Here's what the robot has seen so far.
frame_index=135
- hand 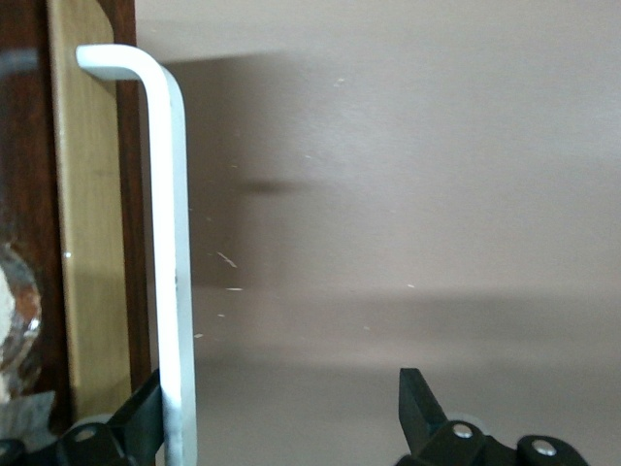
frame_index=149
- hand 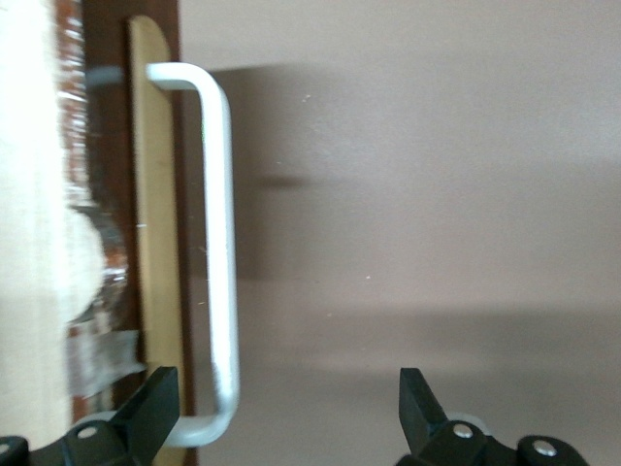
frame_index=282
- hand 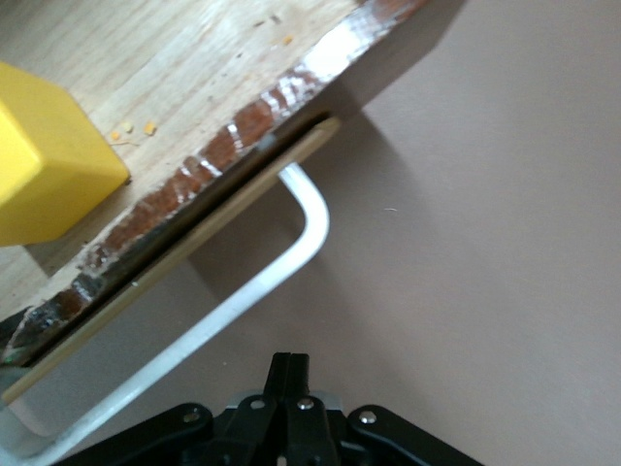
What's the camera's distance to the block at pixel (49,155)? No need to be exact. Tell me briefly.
I'd estimate 12 cm.
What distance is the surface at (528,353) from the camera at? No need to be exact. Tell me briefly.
Looks like 27 cm.
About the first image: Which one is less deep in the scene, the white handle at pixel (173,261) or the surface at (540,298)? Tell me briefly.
Should be the white handle at pixel (173,261).
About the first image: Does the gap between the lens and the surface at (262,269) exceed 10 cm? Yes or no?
yes
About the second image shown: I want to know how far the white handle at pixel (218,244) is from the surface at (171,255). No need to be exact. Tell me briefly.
Close to 3 cm.
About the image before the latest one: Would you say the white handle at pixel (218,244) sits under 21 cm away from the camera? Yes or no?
yes
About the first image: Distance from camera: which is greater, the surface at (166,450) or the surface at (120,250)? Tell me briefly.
The surface at (120,250) sits farther back.
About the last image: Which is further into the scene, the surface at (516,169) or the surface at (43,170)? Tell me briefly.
The surface at (516,169) is the more distant one.
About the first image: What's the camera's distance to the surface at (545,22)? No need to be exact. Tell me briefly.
Estimated at 24 cm.
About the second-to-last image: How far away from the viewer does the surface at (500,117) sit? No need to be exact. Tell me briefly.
Somewhere near 28 cm.
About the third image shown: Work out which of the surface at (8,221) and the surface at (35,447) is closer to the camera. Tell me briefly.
The surface at (8,221) is in front.
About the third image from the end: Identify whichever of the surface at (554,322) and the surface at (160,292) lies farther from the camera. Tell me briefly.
The farther one is the surface at (554,322).
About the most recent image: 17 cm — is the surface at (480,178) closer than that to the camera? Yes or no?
no
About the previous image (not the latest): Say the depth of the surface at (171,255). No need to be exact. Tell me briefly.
The surface at (171,255) sits about 17 cm away.
